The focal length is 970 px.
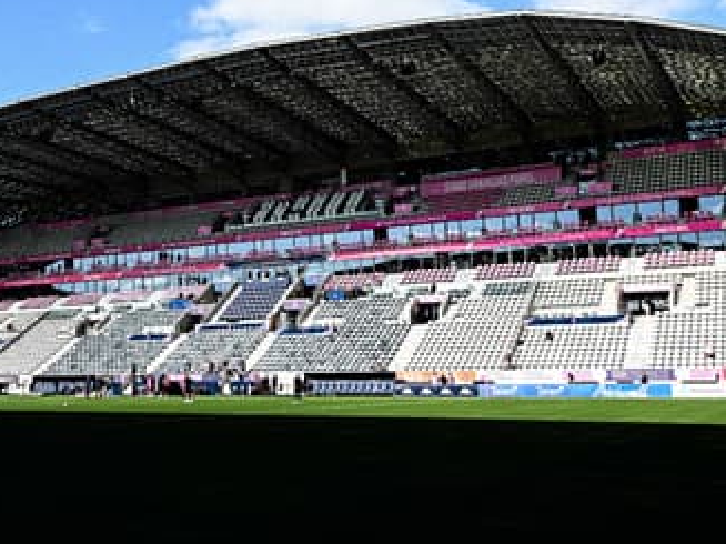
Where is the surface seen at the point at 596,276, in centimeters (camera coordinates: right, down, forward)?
(1275, 14, 5764)

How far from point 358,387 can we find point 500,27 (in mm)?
20207

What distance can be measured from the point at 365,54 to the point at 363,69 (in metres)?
2.38

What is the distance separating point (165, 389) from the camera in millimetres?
55487

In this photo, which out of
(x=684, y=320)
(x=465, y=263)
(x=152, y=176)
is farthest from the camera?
(x=152, y=176)

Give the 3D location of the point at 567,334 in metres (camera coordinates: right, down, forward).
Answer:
(10.40, 3.15, 53.78)

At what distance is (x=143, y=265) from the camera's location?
72732mm

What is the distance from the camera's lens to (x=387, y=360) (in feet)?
180

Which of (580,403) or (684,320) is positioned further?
(684,320)

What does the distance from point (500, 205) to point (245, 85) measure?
62.2ft

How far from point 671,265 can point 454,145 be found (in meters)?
16.0

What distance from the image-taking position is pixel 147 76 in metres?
51.4

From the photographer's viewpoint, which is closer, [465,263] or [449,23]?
[449,23]

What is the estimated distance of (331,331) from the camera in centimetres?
5945

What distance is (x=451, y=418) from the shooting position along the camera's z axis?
31.4 meters

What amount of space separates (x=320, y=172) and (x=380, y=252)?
9223 millimetres

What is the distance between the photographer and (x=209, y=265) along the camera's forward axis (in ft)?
229

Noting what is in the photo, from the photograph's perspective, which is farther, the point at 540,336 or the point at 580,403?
the point at 540,336

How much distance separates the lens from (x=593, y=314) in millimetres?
54829

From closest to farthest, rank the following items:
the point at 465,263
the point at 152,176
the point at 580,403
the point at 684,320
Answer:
the point at 580,403
the point at 684,320
the point at 465,263
the point at 152,176

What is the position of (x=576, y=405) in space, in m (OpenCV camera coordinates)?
(8.33, 5.26, 41.67)

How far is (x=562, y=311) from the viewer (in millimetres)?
55728

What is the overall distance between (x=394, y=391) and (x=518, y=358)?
257 inches
